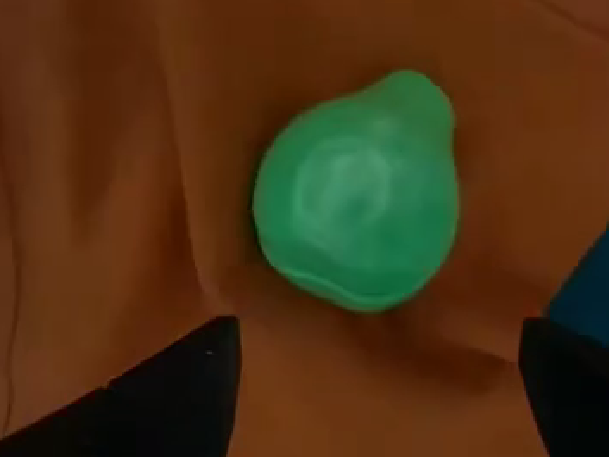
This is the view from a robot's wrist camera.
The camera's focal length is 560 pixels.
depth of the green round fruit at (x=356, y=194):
12.0 cm
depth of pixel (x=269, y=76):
13.8 cm
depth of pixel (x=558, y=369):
8.9 cm
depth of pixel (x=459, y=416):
16.4 cm
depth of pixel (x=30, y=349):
16.1 cm
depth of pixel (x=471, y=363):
16.6 cm
